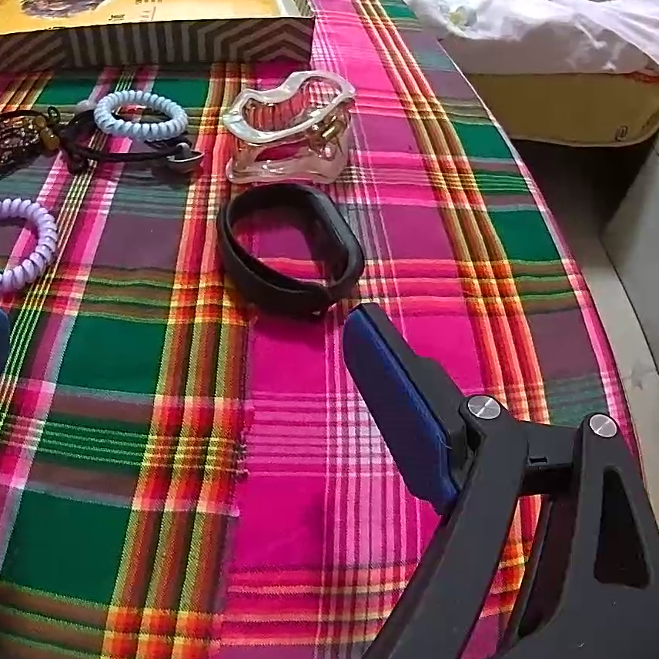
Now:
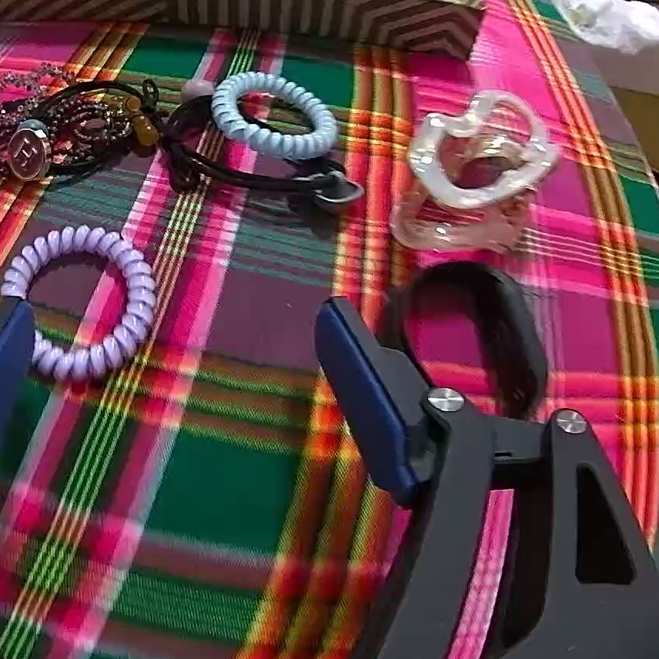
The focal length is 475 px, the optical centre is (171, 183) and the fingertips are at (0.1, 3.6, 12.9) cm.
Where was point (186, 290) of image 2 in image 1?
[80, 231]
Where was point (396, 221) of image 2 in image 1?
[230, 170]
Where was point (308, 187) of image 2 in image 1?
[160, 155]
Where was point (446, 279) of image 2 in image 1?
[272, 202]
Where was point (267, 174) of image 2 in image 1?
[133, 152]
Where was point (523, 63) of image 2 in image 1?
[363, 55]
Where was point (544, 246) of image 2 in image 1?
[370, 177]
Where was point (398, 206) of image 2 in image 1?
[232, 161]
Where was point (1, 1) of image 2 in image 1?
out of view
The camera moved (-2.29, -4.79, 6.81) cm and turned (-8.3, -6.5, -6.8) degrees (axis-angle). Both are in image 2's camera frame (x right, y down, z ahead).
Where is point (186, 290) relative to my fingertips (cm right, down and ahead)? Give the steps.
In image 1: (80, 231)
Lens distortion: small
With the camera's turn undone = (80, 231) rotated by (8.3, 6.5, 6.8) degrees = (134, 154)
Disparity in y = 154 - 290 = -136 px
Pixels from centre = 154 - 183 = -29 px
Depth = (focal length * move down - pixels from centre * move ahead) / disparity = (475 * (-4.79) - (-29) * 6.81) / (-136) = (-2275.25 - (-197.49)) / (-136) = -2077.76 / (-136) = 15.3 cm
Right of the camera = (x - centre x) * depth / focal length = (186 - 171) * 15.3 / 475 = 0.5 cm
Down from the camera = (y - centre y) * depth / focal length = (290 - 183) * 15.3 / 475 = 3.4 cm
Offset = (right, down, depth) - fingertips = (0.5, 3.4, 15.3) - (0.1, 3.6, 12.9) = (0.4, -0.2, 2.4) cm
Between the fingers? no
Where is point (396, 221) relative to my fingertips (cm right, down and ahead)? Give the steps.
In image 1: (230, 170)
Lens distortion: noticeable, but triangulation still works here
With the camera's turn undone = (230, 170) rotated by (8.3, 6.5, 6.8) degrees = (292, 110)
Disparity in y = 110 - 221 = -111 px
Pixels from centre = 110 - 183 = -73 px
Depth = (focal length * move down - pixels from centre * move ahead) / disparity = (475 * (-4.79) - (-73) * 6.81) / (-111) = (-2275.25 - (-497.13)) / (-111) = -1778.12 / (-111) = 16.0 cm
Right of the camera: about 8.2 cm
Down from the camera: about 1.4 cm
Offset = (right, down, depth) - fingertips = (8.2, 1.4, 16.0) - (0.1, 3.6, 12.9) = (8.1, -2.2, 3.1) cm
Between the fingers? no
